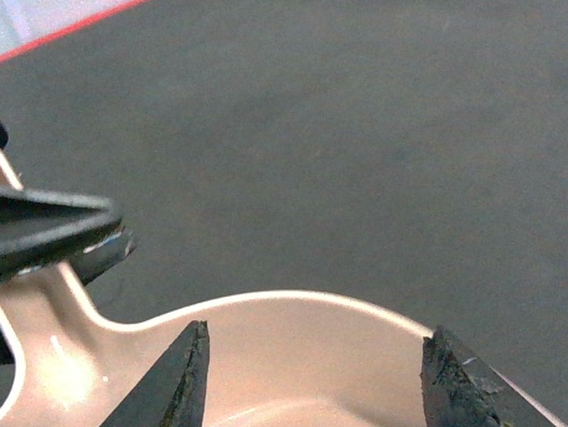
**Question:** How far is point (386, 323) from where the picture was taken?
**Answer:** around 15.9 cm

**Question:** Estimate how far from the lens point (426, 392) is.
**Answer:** around 9.4 cm

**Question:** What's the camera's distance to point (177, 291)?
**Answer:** around 41.6 cm

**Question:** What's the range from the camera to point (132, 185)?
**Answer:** around 53.9 cm

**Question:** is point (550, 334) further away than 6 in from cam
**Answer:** yes

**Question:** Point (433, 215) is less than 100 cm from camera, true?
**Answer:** yes

